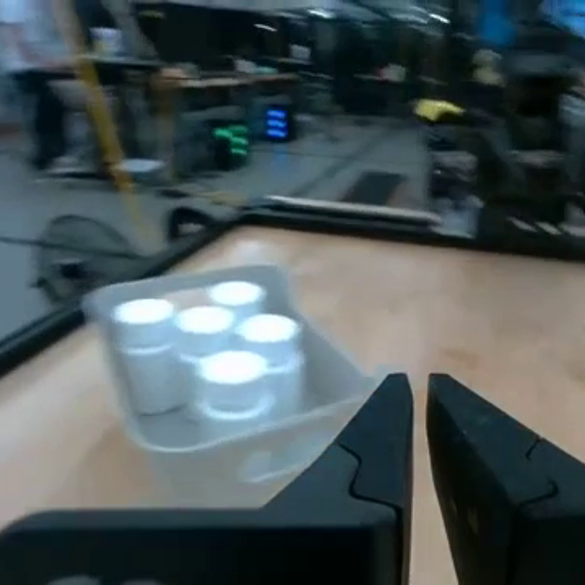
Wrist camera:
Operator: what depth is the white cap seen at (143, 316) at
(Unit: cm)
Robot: 33.9 cm
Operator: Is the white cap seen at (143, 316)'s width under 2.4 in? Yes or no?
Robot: yes
